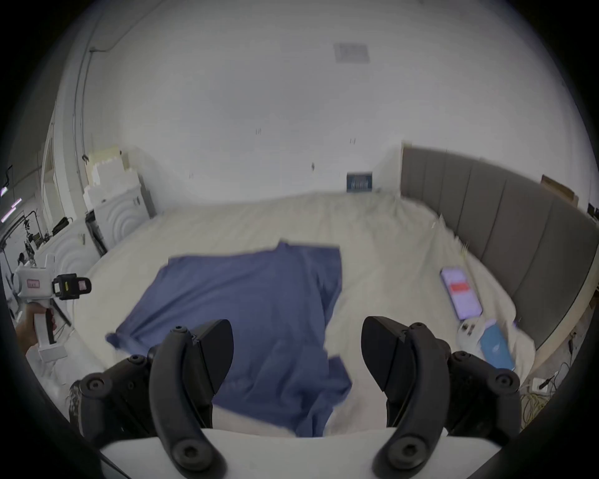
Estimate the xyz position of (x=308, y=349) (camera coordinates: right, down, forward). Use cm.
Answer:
(1.6, 20.6, 29.2)

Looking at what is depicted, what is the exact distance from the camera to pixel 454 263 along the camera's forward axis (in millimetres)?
391

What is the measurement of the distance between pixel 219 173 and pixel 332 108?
36.00 inches

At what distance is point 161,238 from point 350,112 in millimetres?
1351

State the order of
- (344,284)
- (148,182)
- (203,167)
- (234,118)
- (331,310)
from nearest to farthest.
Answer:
(331,310) → (344,284) → (234,118) → (203,167) → (148,182)

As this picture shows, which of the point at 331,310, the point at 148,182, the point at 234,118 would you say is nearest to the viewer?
the point at 331,310

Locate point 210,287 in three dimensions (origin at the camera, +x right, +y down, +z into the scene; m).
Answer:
(-0.253, 0.134, 0.449)

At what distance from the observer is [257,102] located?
90.9 centimetres

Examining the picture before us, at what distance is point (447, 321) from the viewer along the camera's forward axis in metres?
0.271

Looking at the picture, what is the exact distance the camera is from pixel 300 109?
0.923 metres

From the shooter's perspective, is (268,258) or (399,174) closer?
(268,258)

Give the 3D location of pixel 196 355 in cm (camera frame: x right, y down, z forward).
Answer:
(-4.8, 5.3, 6.1)

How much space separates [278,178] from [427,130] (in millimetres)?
1115

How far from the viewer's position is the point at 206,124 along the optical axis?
0.996 meters

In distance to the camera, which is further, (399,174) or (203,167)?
(203,167)

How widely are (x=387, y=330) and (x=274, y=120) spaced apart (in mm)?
1230

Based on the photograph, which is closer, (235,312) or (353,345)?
(353,345)

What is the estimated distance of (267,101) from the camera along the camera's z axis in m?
0.907

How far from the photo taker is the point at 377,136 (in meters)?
0.945

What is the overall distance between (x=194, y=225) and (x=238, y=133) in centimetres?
68.7

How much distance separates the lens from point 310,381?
0.766 ft

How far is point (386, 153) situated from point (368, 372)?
3.905 ft

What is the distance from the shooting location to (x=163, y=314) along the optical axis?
363 millimetres
